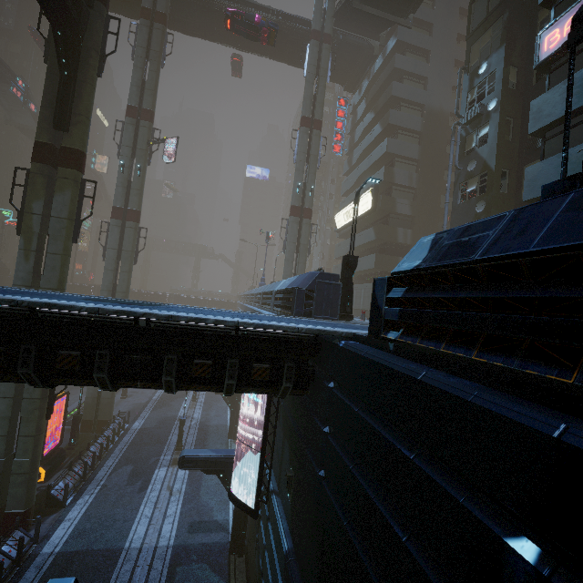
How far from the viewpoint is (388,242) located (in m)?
30.1

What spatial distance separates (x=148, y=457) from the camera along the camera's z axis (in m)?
21.8

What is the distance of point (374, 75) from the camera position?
35.2m

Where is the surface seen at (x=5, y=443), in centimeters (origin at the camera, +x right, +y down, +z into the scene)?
(-1374, 730, 1402)

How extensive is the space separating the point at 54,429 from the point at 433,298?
34.3 m

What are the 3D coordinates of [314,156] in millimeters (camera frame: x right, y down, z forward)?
(2308, -13443, 28969)

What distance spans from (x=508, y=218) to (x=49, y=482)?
2606cm

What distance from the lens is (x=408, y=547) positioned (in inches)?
132

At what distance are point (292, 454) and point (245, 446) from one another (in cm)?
1242

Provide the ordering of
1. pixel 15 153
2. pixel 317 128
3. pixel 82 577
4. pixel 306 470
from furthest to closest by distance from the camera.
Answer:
pixel 15 153
pixel 317 128
pixel 82 577
pixel 306 470

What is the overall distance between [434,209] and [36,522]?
37.6 m

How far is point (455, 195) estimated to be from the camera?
1872 cm

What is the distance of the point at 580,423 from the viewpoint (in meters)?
2.16

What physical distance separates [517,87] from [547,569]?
893 inches

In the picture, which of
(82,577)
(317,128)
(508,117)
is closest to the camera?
(82,577)

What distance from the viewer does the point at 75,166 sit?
48.6 ft

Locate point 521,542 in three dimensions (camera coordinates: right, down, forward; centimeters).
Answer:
(176, 193, 224)

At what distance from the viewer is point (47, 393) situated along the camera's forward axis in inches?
577

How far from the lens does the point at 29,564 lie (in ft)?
41.9

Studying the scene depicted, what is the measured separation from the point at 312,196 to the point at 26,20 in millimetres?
82471

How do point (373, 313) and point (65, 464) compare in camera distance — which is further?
point (65, 464)

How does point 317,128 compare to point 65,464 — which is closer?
point 65,464

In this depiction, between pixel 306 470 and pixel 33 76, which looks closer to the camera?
pixel 306 470
